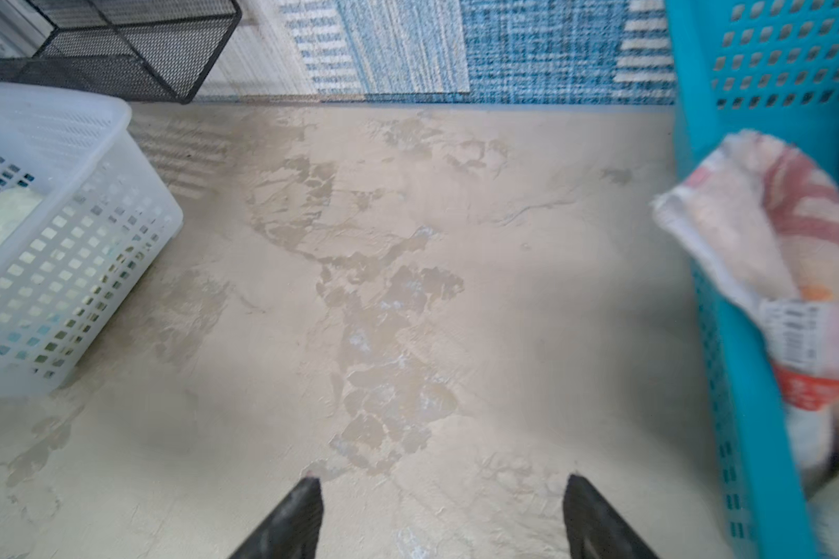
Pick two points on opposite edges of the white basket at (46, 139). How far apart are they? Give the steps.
Real span ≈ 24.6 cm
Edge pixels: (64, 90), (64, 378)
Span in pixels = 378 - 90 = 288 px
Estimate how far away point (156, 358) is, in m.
0.307
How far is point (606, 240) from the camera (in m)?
0.261
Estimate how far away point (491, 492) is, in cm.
20.9
